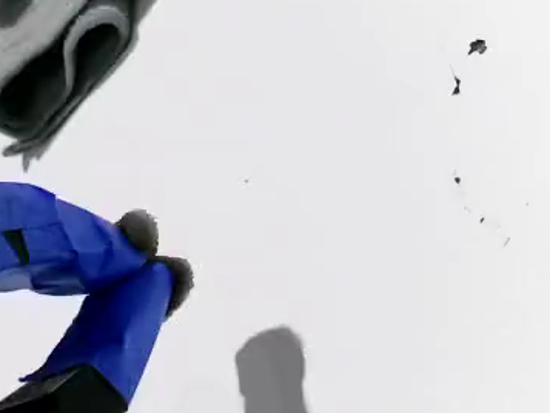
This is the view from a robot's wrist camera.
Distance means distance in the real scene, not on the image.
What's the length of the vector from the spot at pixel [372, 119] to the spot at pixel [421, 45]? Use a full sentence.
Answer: The straight-line distance between the spot at pixel [372, 119] and the spot at pixel [421, 45] is 2.0 cm.
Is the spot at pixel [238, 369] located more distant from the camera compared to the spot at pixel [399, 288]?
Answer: Yep
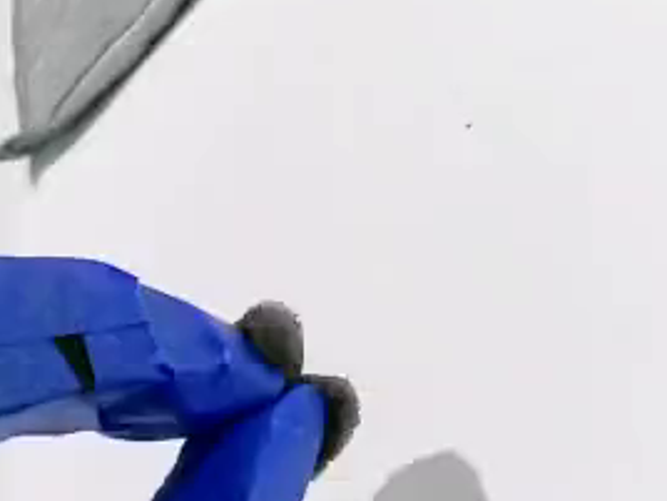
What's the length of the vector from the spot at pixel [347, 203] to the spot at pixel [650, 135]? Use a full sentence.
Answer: The straight-line distance between the spot at pixel [347, 203] and the spot at pixel [650, 135] is 5.9 cm.
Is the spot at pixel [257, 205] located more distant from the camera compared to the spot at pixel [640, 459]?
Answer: Yep
